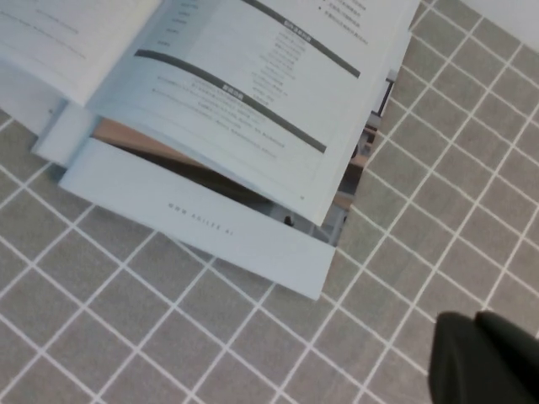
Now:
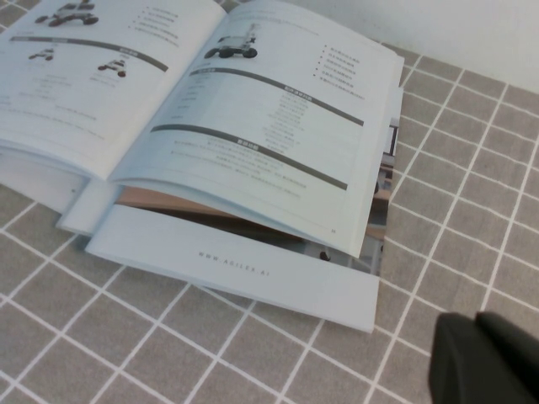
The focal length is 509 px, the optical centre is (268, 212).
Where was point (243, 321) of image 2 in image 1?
[203, 274]
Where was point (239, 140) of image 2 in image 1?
[225, 85]
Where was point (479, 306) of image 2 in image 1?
[420, 286]
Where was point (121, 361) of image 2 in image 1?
[86, 298]
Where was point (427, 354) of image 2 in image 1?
[362, 325]
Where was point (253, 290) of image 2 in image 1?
[216, 248]
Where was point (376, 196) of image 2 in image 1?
[351, 162]
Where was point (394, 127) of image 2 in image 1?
[390, 81]
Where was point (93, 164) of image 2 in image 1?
[72, 88]
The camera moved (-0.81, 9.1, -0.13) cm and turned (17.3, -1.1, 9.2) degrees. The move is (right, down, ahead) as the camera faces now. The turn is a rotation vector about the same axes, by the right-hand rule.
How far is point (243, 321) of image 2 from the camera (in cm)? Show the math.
In image 1: (203, 274)
Lens distortion: small
Corrected for the turn = (203, 274) rotated by (-17.3, 1.1, -9.2) degrees = (232, 450)
Shift in y = 450 - 321 = 129 px
Pixels from centre = 450 - 212 = 238 px
Depth = (focal length * move down - pixels from centre * move ahead) / shift = (509 * 9.1 - 238 * (-0.13)) / 129 = (4631.9 - (-30.94)) / 129 = 4662.84 / 129 = 36.1 cm
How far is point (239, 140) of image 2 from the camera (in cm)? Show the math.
In image 1: (225, 85)
Lens distortion: small
Corrected for the turn = (225, 85) rotated by (-17.3, 1.1, -9.2) degrees = (229, 248)
Shift in y = 248 - 140 = 108 px
Pixels from centre = 248 - 212 = 36 px
Depth = (focal length * move down - pixels from centre * move ahead) / shift = (509 * 9.1 - 36 * (-0.13)) / 108 = (4631.9 - (-4.68)) / 108 = 4636.58 / 108 = 42.9 cm
